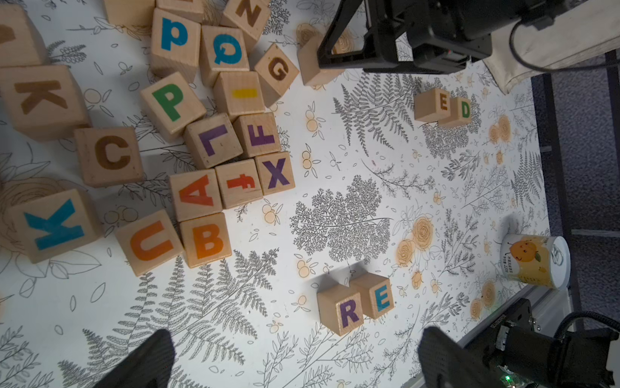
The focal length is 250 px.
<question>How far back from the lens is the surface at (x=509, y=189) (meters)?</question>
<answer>0.480</answer>
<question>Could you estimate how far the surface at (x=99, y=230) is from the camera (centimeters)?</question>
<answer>14.8</answer>
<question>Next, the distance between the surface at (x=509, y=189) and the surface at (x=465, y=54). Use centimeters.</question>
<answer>41.3</answer>
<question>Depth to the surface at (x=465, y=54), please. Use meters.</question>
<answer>0.166</answer>
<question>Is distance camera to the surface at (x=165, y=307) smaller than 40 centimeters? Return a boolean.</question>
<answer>true</answer>
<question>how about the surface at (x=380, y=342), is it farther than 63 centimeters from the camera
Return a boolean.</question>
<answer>false</answer>
